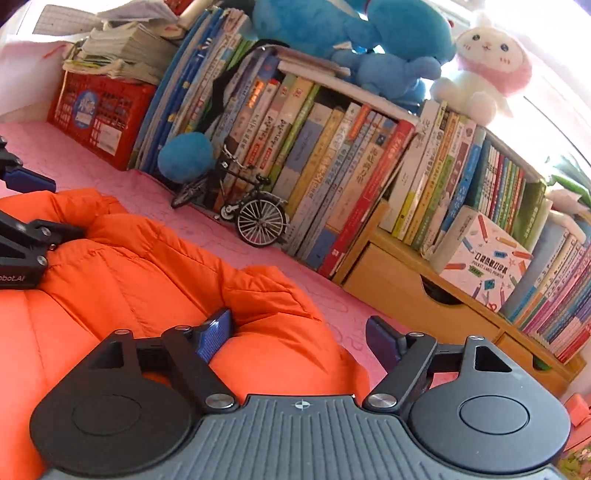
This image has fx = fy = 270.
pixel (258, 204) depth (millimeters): 351
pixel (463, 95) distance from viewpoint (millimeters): 296
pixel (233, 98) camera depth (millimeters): 323
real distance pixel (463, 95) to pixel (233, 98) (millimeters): 323
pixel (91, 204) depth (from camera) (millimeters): 152
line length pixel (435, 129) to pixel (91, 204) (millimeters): 394
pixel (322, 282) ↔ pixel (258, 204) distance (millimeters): 127
